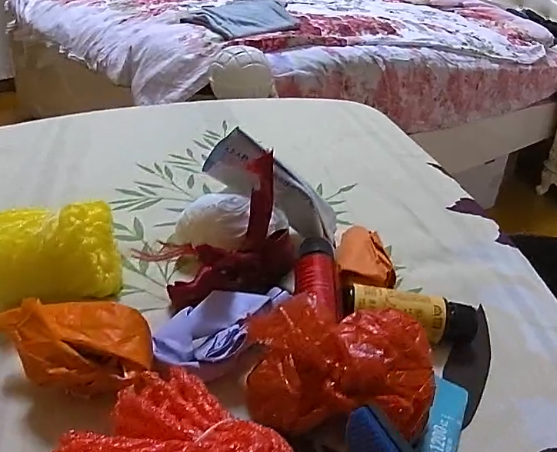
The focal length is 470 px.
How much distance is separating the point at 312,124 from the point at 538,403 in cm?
31.7

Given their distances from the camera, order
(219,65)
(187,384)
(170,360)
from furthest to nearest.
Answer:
(219,65) → (170,360) → (187,384)

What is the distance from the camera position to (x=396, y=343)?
167mm

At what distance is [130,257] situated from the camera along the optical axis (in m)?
0.256

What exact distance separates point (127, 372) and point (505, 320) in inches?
8.36

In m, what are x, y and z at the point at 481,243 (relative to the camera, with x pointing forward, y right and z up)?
(0.314, 0.145, -0.008)

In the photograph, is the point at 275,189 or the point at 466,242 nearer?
the point at 275,189

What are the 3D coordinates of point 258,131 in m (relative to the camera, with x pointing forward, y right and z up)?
(0.419, -0.016, 0.084)

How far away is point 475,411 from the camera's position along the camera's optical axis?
196mm

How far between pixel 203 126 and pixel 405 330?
12.03 inches

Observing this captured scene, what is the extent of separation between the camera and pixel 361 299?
0.704 feet

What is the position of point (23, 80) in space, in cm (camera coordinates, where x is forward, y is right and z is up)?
(193.3, -115.6, 73.2)

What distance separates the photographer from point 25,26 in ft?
4.657

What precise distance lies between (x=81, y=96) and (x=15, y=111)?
4.448ft

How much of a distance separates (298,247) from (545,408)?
16.1 cm

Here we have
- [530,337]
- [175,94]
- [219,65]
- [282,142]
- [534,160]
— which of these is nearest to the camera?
[530,337]

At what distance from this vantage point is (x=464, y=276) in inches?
10.99

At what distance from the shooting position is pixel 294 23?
81.7 cm

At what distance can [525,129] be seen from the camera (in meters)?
1.523

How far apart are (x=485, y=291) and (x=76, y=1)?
1431 millimetres

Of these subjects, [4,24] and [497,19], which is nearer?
[497,19]

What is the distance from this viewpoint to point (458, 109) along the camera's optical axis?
1.149 m

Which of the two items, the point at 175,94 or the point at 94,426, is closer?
the point at 94,426
